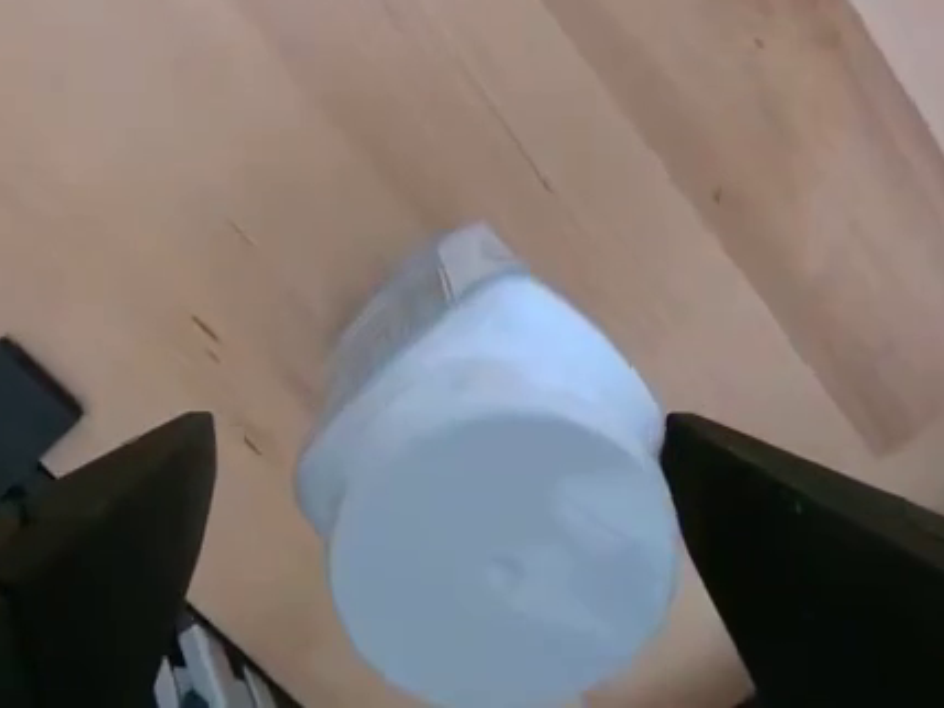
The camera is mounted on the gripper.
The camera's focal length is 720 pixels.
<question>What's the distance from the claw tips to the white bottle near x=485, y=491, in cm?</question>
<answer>roughly 3.1 centimeters</answer>
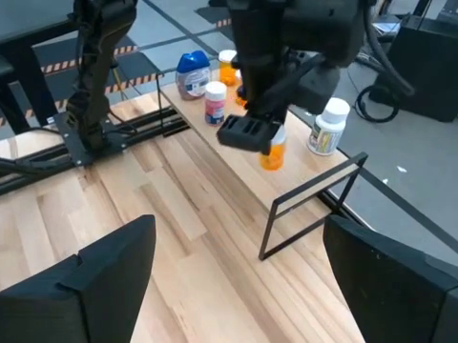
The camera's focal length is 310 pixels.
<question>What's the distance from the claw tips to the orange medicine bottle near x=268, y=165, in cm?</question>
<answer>roughly 40.9 centimeters</answer>
